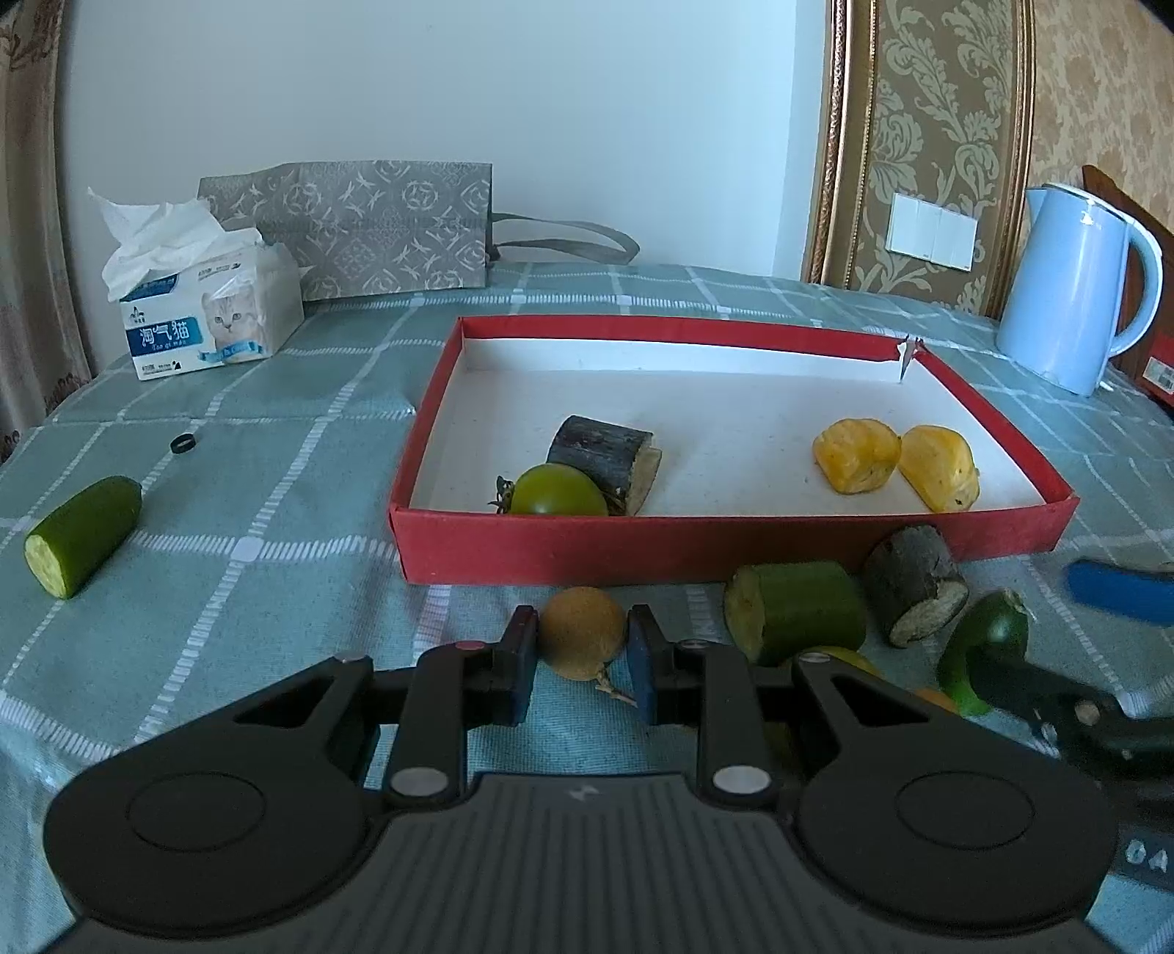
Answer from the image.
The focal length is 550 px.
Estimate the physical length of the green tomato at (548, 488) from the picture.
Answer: 1.2 inches.
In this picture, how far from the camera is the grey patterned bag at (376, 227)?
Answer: 17.0 inches.
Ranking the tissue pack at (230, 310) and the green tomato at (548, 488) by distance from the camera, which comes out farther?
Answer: The tissue pack.
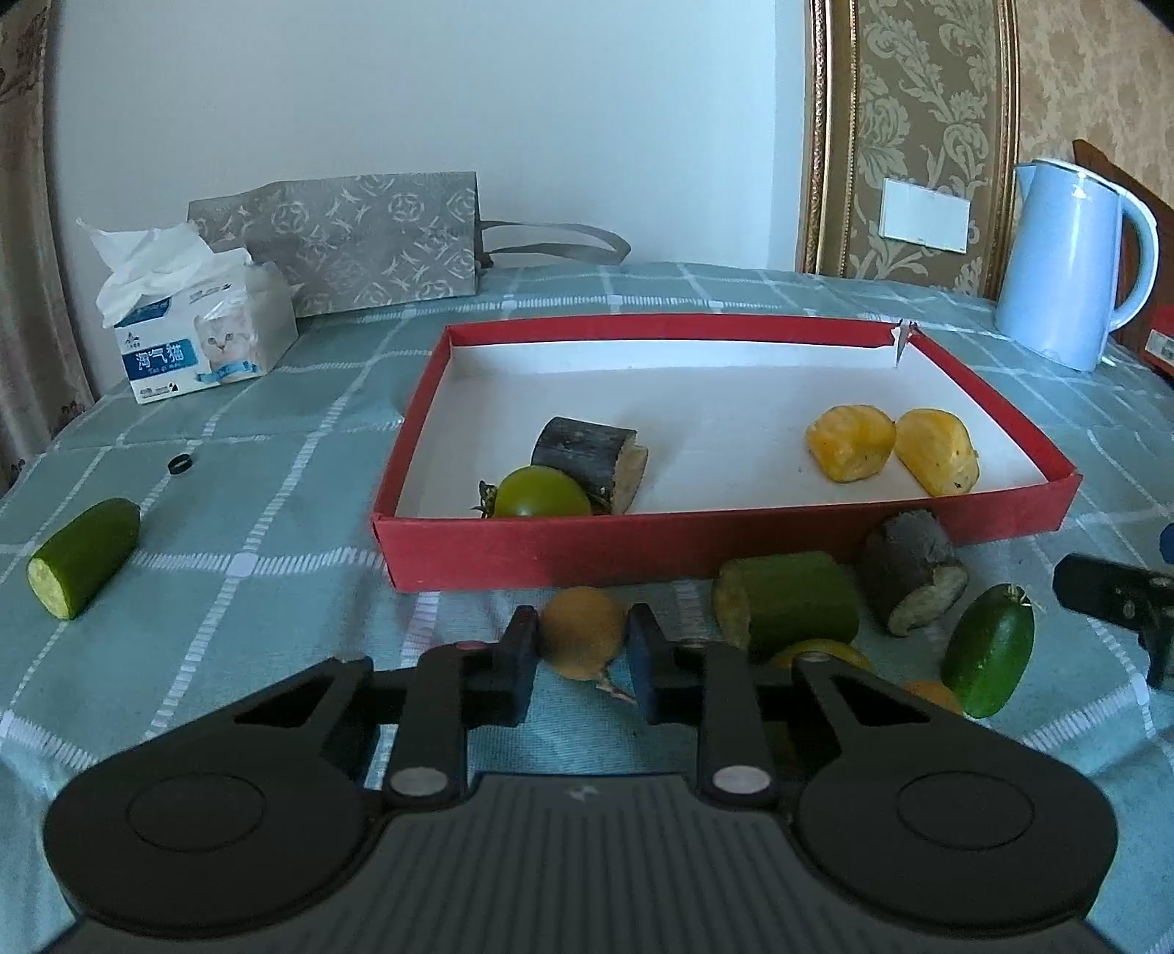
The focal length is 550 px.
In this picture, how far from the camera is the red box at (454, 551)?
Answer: 7.0 inches.
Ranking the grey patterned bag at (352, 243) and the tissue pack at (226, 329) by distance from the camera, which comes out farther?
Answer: The grey patterned bag.
